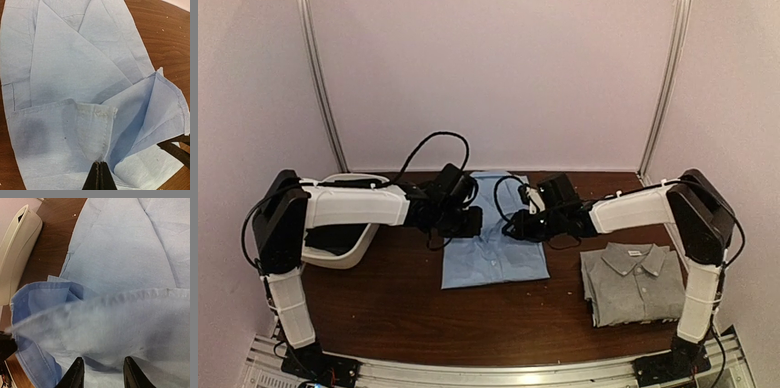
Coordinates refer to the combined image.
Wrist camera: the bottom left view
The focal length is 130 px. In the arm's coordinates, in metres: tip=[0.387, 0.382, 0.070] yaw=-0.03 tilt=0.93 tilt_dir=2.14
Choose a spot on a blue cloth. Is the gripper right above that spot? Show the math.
Blue cloth: pixel (123, 317)
Where the gripper would land: (123, 357)
Error right in the image ≈ 0.004 m
Error up in the image ≈ 0.039 m
Image right, in the arm's axes = (cos(yaw), sin(yaw)) = (cos(-0.03), sin(-0.03)) = (1.000, -0.030)
Image up, in the arm's axes = (-sin(yaw), cos(yaw)) = (0.030, 1.000)
Move = error right * image right + error up * image up = 0.004 * (1.000, -0.030) + 0.039 * (0.030, 1.000) = (0.005, 0.039) m
Target = tip + move = (0.387, 0.382) + (0.005, 0.039) = (0.392, 0.421) m
Length of the move = sqrt(0.005^2 + 0.039^2) = 0.039 m
Lined up (within 0.02 m)? 0.039 >= 0.02, so no
